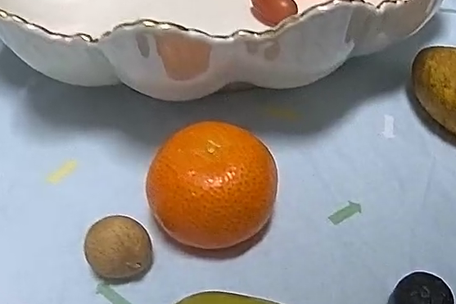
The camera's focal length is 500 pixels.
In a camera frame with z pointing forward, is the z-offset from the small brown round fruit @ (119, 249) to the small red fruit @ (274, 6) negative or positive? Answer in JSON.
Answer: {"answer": "positive"}
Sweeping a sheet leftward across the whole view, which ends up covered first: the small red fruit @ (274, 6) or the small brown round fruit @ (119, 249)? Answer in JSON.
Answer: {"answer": "the small red fruit"}
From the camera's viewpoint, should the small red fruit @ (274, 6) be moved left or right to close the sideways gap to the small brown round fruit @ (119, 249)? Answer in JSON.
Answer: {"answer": "left"}
